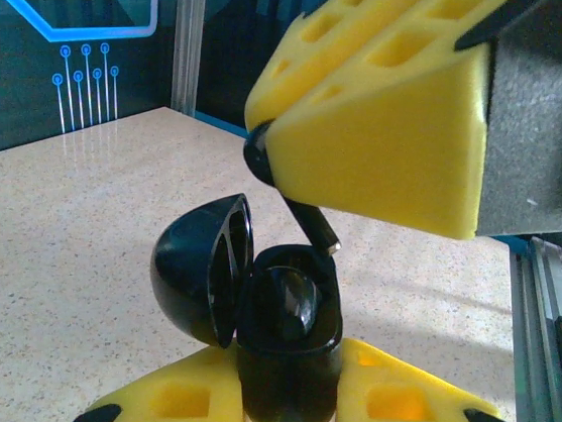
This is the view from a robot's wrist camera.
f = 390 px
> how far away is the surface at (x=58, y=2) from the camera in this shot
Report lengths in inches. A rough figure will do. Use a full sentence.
The distance between the lens and the surface at (x=58, y=2) is 22 in.
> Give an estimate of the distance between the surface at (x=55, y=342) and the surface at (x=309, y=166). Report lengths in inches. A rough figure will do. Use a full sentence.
The vector from the surface at (x=55, y=342) to the surface at (x=309, y=166) has a length of 13 in.
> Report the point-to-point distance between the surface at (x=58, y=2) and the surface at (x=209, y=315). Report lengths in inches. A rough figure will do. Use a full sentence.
The vector from the surface at (x=58, y=2) to the surface at (x=209, y=315) has a length of 26 in.
